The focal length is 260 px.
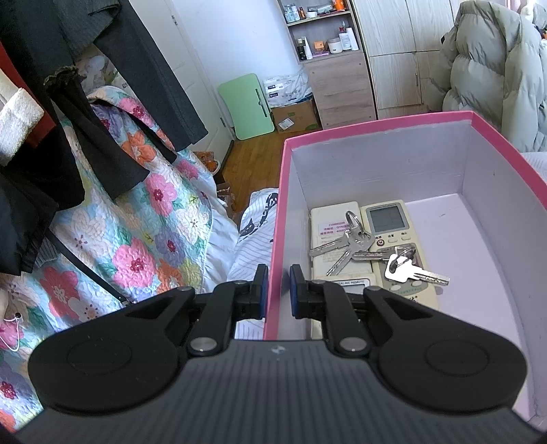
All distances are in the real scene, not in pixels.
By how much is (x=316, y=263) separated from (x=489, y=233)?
19.1 cm

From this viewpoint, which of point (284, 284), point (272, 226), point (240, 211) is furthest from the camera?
point (240, 211)

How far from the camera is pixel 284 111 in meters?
2.06

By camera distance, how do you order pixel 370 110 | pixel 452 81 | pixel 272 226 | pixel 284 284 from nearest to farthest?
pixel 284 284
pixel 272 226
pixel 452 81
pixel 370 110

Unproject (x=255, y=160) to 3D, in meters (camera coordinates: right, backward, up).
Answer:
(-0.158, -2.052, 0.408)

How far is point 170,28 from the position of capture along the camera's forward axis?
5.055 ft

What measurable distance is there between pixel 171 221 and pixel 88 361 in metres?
0.97

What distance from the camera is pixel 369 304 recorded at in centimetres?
7.9

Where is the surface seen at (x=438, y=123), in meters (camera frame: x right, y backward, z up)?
(0.157, -0.196, 0.083)

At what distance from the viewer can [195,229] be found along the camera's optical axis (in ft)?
3.32

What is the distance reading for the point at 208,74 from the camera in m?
2.04

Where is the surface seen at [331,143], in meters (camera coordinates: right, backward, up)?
(0.053, -0.228, 0.063)

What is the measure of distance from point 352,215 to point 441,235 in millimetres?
105

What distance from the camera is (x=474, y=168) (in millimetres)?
206

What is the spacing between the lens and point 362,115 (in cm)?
184.0

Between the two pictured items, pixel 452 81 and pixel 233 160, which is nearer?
pixel 452 81

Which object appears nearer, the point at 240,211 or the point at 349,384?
the point at 349,384

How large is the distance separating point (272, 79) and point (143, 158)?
4.801 feet

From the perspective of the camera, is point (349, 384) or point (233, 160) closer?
point (349, 384)

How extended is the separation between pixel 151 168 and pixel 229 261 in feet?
1.72

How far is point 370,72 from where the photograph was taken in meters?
1.57

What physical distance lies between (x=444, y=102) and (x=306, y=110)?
4.180 ft

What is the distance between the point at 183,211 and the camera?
98.2 cm
